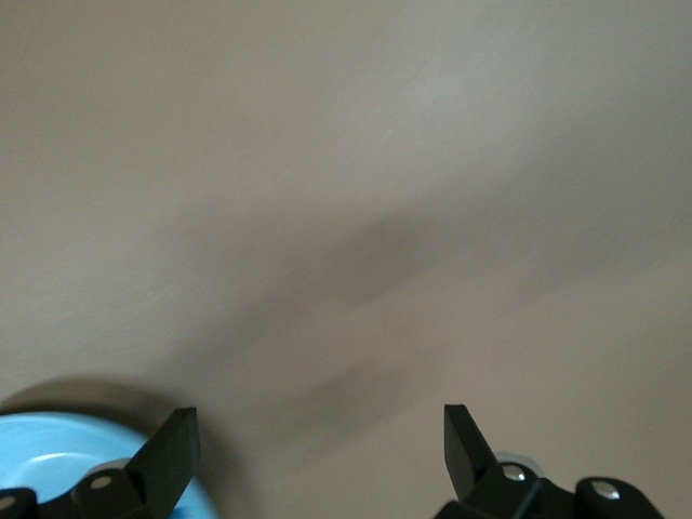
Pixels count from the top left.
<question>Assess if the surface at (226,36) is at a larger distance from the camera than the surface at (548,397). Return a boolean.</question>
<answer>False</answer>
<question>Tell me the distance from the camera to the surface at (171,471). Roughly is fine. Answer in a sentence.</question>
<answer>The surface at (171,471) sits 5 inches from the camera.</answer>
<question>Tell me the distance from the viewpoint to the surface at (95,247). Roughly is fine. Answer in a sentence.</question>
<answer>From the lens, the surface at (95,247) is about 9 inches away.</answer>
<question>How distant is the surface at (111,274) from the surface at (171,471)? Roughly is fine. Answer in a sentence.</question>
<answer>The 3D distance between the surface at (171,471) and the surface at (111,274) comes to 6 inches.</answer>
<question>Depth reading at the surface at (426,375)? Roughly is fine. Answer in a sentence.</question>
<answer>The camera sees the surface at (426,375) at a depth of 10 inches.</answer>
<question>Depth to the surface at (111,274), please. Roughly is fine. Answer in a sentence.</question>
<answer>In camera coordinates, the surface at (111,274) has a depth of 9 inches.</answer>
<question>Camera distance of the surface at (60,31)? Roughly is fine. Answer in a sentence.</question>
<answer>The surface at (60,31) appears at a camera distance of 8 inches.</answer>
